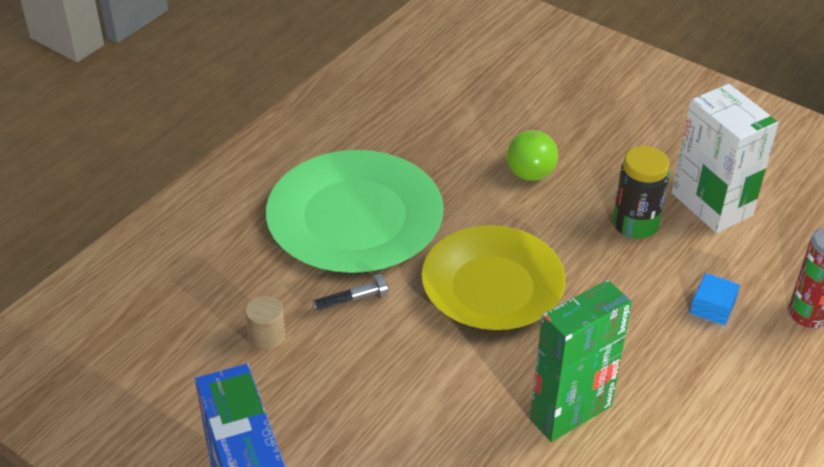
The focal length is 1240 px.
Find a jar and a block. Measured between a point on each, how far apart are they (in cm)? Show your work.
Jar: pixel (640, 192), depth ≈ 160.6 cm
Block: pixel (714, 299), depth ≈ 155.0 cm
Offset in the image plane ≈ 15.8 cm
Depth offset = 160.6 - 155.0 = 5.6 cm
Straight-line distance = sqrt(offset in the image plane^2 + depth offset^2) = sqrt(15.8^2 + 5.6^2) = 16.8 cm
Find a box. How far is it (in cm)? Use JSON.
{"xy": [579, 359], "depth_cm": 134.9}
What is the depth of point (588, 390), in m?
1.41
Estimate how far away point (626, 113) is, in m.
1.86
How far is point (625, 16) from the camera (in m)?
3.25
